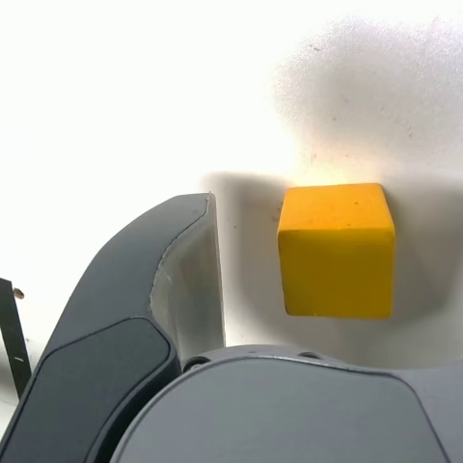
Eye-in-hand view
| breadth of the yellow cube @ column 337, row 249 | 39 millimeters |
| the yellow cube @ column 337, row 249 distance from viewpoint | 132 millimeters |
